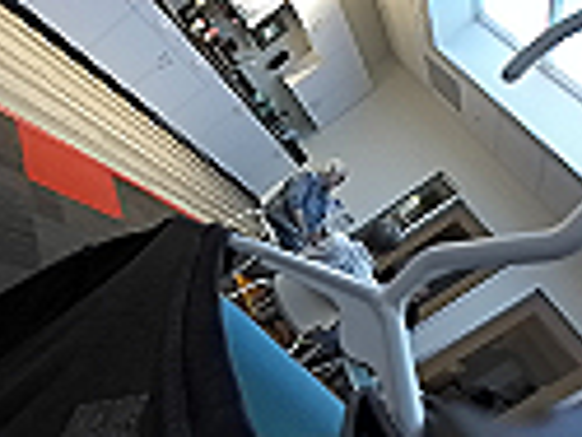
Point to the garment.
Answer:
(95,341)

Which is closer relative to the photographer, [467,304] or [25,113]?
[25,113]

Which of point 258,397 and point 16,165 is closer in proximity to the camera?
point 258,397

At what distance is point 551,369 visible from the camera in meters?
3.721

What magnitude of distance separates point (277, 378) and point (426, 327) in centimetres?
337.8

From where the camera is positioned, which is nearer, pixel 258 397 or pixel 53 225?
pixel 258 397

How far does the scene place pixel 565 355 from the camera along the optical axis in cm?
371.0

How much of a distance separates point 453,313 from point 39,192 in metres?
3.661

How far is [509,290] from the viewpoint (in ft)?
13.119

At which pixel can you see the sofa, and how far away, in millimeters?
(272, 388), 1123 millimeters

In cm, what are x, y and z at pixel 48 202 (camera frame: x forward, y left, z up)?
(229.2, 130.1, 8.6)

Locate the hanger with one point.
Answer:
[388, 304]

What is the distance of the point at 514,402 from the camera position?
3733 mm

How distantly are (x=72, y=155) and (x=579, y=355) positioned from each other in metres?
4.503

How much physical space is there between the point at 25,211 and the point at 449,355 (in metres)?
3.762

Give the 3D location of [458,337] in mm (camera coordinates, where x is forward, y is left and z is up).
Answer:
(4044, -1665, -1180)

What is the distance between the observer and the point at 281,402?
1142 mm

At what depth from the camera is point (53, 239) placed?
2127mm

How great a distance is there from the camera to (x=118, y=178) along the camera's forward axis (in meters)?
3.152

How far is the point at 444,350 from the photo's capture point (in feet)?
13.393
